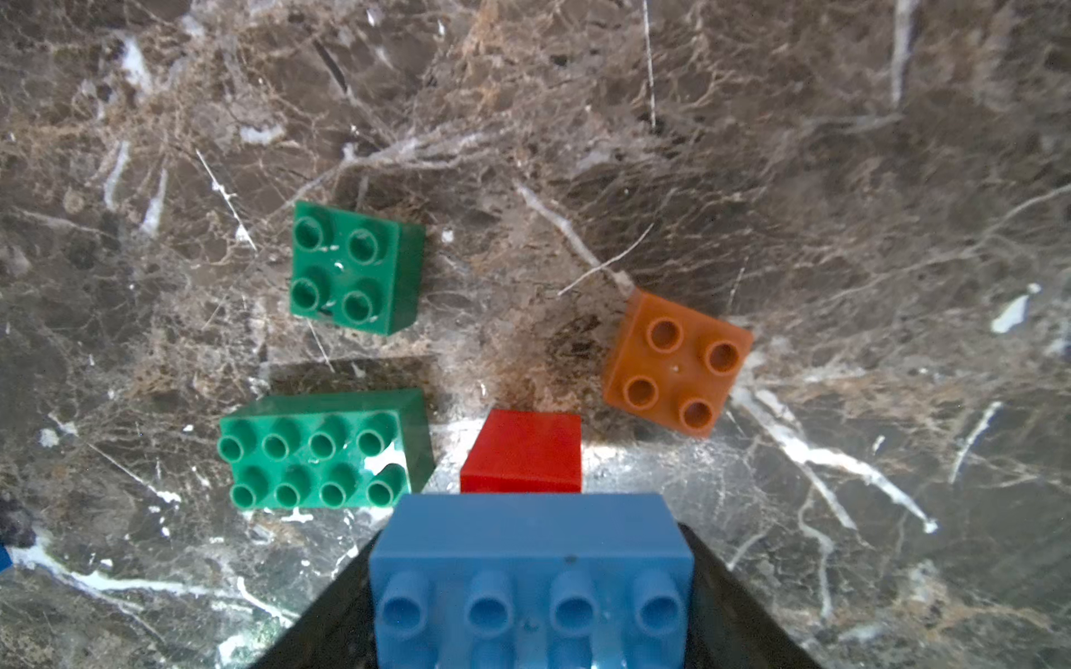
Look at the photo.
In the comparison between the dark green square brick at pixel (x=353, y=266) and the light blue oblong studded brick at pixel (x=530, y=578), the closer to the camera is the light blue oblong studded brick.
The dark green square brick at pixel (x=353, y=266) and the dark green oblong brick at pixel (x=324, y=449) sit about 5.6 cm from each other.
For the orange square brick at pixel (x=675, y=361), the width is 3.3 cm.
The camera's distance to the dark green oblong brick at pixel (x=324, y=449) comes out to 12.1 cm.
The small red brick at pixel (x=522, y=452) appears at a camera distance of 11.0 cm.
